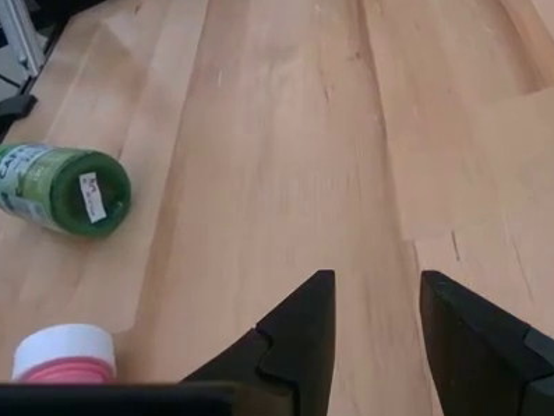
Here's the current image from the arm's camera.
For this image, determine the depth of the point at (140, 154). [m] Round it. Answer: about 0.32 meters
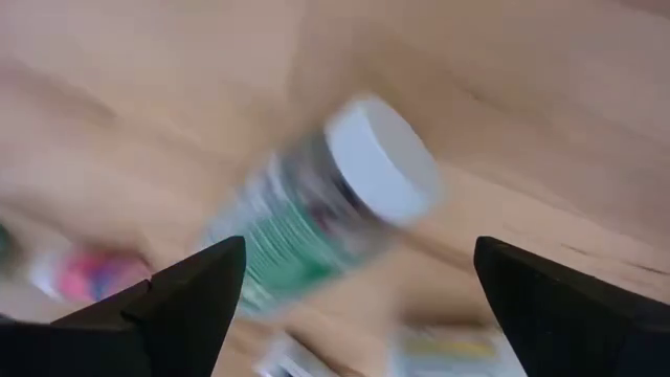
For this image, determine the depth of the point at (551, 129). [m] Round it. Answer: about 0.15 meters
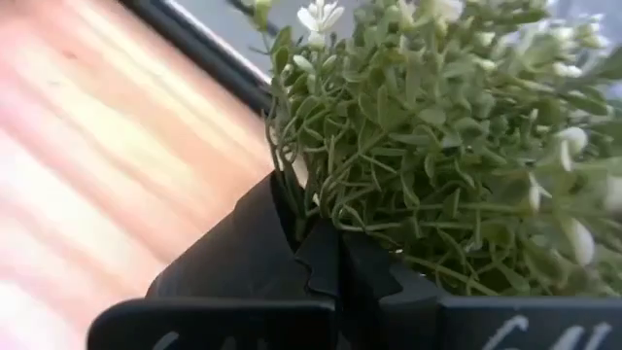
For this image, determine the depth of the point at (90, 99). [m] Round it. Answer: about 0.23 meters
